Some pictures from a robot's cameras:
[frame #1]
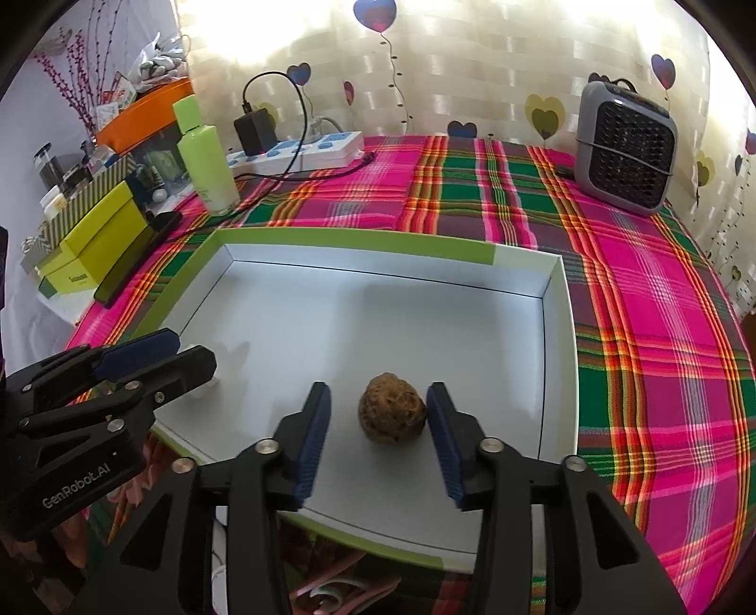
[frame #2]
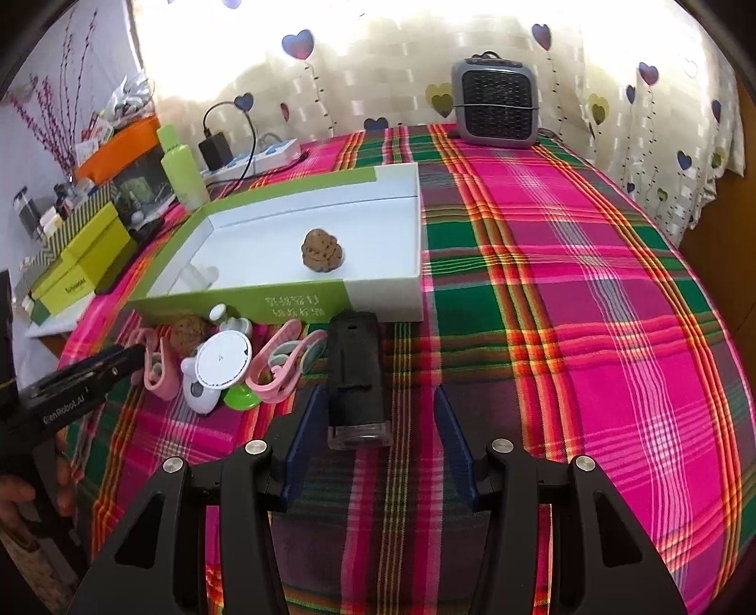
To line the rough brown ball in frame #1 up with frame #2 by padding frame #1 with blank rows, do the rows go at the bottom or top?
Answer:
Bottom.
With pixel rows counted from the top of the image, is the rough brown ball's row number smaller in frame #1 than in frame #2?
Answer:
No.
